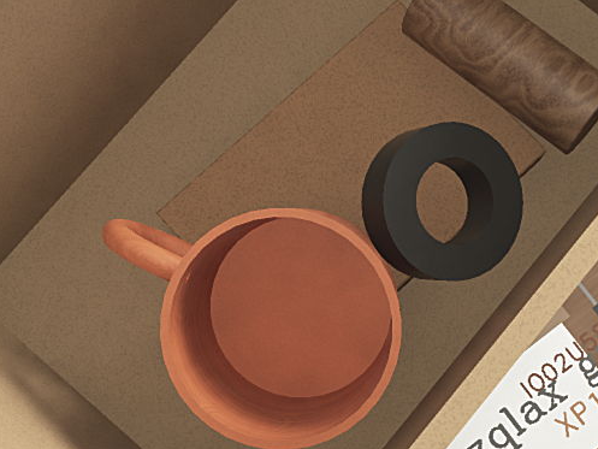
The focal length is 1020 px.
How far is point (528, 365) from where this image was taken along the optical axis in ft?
1.48

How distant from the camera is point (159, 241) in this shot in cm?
40.9

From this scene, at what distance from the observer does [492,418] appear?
447 mm

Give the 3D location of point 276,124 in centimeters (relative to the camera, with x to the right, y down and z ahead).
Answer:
(-1.0, -4.4, 45.2)

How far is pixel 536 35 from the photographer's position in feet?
1.35

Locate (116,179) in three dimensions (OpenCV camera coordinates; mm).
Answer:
(-83, -20, 475)

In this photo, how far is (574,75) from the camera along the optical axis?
0.41 meters

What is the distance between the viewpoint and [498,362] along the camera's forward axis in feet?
0.93

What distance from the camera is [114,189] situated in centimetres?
47.5

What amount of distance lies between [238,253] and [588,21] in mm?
196

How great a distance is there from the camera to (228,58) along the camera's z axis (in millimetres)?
481

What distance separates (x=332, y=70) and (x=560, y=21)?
11.1 cm

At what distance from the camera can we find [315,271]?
0.43 metres

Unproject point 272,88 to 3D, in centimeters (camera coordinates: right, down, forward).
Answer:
(-1.2, -6.3, 47.6)
